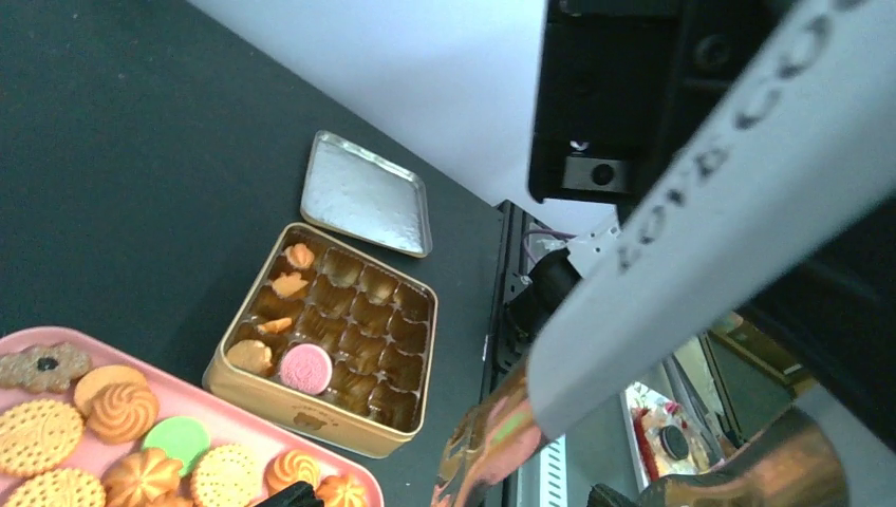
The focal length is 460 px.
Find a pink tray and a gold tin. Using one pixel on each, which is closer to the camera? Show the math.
Pink tray: pixel (235, 427), depth: about 36.3 cm
Gold tin: pixel (362, 312), depth: about 47.1 cm
Comparison: 36.3 < 47.1
Closer: pink tray
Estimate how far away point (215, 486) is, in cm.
32.2
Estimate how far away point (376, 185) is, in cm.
68.3
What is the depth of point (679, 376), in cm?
79.3
